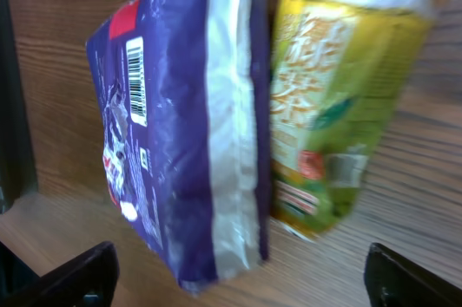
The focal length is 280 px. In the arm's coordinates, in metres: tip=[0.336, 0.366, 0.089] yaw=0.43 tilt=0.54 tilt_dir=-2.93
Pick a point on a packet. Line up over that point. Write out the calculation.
Packet: at (177, 51)
Going straight down, the gripper lands at: (295, 197)
Offset right in the picture ≈ -0.032 m
Offset up in the picture ≈ 0.066 m
Picture right, in the arm's axes = (cos(yaw), sin(yaw)) = (cos(0.43), sin(0.43)) = (0.909, 0.417)
Picture up, in the arm's axes = (-sin(yaw), cos(yaw)) = (-0.417, 0.909)
Move = offset right × picture right + offset up × picture up = -0.032 × (0.909, 0.417) + 0.066 × (-0.417, 0.909) = (-0.057, 0.047) m
New position = tip + move = (0.336, 0.366) + (-0.057, 0.047) = (0.279, 0.413) m
Distance to move = √((-0.057)² + 0.047²) = 0.074 m
Lined up before moving (within 0.02 m)? 0.074 ≥ 0.02, so no
